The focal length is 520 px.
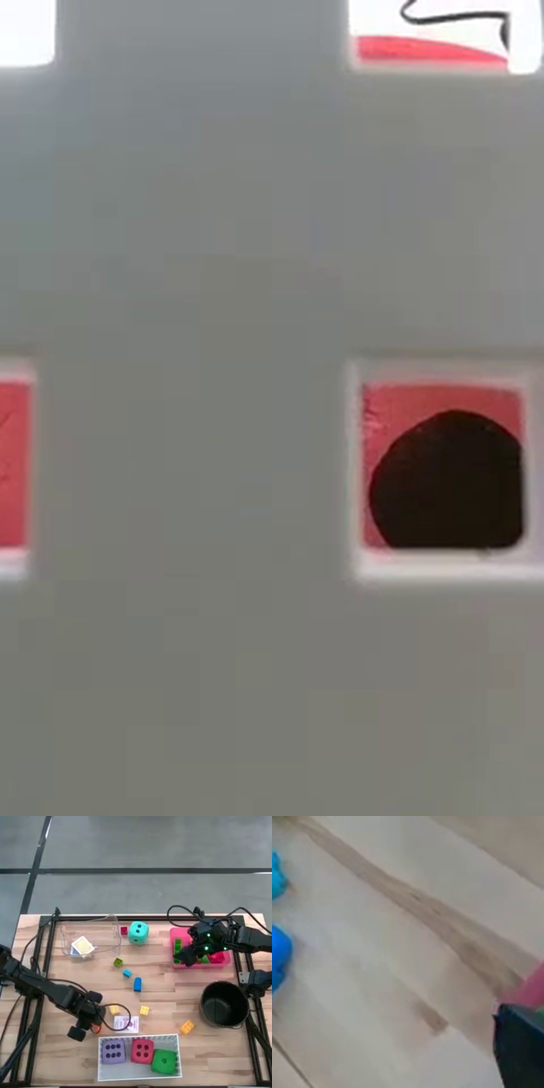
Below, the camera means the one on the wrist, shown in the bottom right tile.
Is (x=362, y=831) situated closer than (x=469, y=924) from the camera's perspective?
No

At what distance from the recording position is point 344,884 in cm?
34.0

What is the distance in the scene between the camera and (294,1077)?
322 mm

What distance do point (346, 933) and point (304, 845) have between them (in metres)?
0.075

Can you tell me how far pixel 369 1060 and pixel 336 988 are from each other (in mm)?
49

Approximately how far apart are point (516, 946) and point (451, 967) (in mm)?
36

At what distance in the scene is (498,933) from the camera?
302mm

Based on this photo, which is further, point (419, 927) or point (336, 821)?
point (336, 821)

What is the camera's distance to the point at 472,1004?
298mm

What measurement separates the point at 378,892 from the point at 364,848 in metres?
0.033

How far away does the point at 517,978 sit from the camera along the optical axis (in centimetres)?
29.3

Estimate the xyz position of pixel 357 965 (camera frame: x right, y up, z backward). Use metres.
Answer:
(-0.033, -0.008, -0.325)

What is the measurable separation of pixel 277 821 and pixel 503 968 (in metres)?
0.194

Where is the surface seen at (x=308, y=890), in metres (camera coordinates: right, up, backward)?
(-0.069, 0.042, -0.349)

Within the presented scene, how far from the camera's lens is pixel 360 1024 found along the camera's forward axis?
316 millimetres

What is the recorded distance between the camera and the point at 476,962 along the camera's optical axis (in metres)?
0.302

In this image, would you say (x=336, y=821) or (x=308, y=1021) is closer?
(x=308, y=1021)

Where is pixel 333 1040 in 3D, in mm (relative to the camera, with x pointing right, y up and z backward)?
(-47, -55, -319)

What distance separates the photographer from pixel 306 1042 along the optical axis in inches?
12.78

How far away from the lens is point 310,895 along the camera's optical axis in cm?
34.7

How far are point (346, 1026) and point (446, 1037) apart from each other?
62 millimetres
